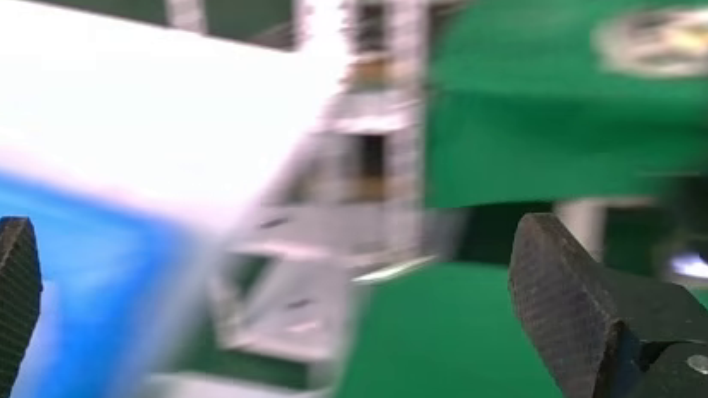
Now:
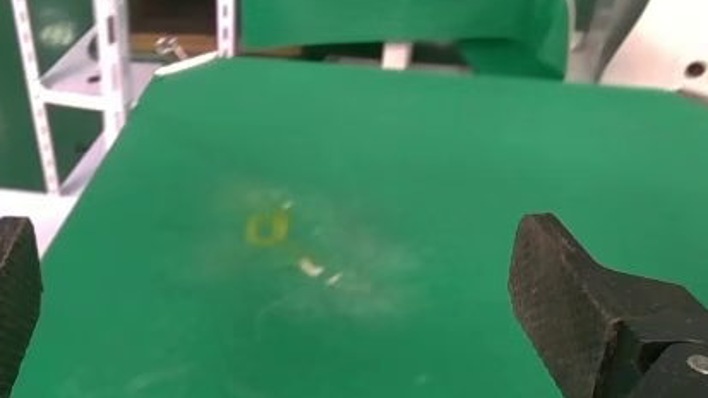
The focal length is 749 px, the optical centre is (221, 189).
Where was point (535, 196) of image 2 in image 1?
out of view
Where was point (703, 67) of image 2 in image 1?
out of view
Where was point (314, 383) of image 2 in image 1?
out of view
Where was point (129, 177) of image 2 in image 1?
out of view
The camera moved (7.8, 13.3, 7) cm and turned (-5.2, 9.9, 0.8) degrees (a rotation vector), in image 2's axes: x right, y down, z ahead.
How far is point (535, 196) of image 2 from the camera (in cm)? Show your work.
Same point in image 1: out of view, so can't triangulate
Depth by eye ≈ 56.6 cm
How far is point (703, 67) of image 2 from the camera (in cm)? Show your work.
Same point in image 1: out of view, so can't triangulate
Depth by eye ≈ 155.0 cm
